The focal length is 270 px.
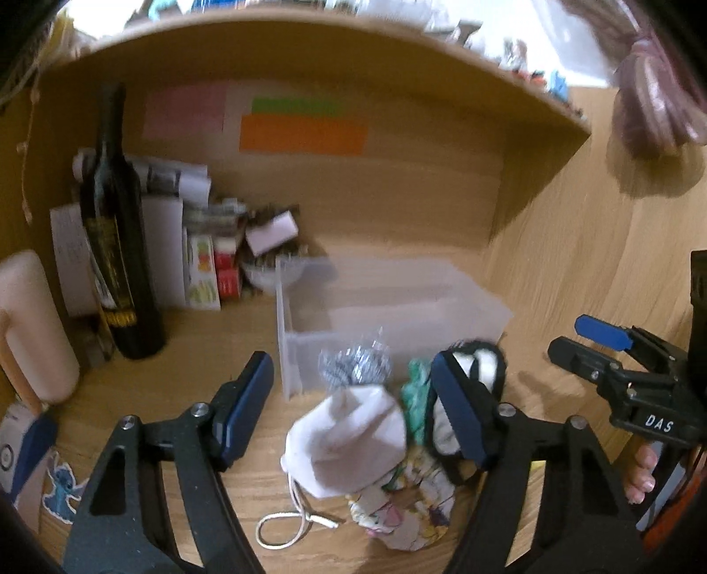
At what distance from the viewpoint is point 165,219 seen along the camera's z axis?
268 millimetres

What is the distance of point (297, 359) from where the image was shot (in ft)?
0.74

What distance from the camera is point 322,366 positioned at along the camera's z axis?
21.8cm

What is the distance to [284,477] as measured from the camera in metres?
0.17

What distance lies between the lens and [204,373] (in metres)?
0.26

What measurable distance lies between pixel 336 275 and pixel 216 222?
178 millimetres

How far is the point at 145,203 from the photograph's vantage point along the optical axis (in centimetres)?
25.0

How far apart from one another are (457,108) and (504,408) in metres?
0.54

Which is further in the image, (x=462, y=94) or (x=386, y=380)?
(x=462, y=94)

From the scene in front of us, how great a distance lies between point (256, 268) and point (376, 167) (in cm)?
26.8

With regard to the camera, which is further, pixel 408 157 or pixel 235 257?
pixel 408 157

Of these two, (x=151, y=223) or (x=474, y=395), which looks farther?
(x=151, y=223)

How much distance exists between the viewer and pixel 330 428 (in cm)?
14.5

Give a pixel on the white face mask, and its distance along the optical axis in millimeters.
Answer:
[349, 442], 140 millimeters

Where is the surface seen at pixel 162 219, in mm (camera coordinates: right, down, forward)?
(-236, -87, 266)

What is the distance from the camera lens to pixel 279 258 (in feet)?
1.12

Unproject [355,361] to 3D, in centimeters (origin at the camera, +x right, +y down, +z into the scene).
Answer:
(0.1, 5.7, 21.4)

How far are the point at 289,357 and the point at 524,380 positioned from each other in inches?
11.41

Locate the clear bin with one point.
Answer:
(464, 309)
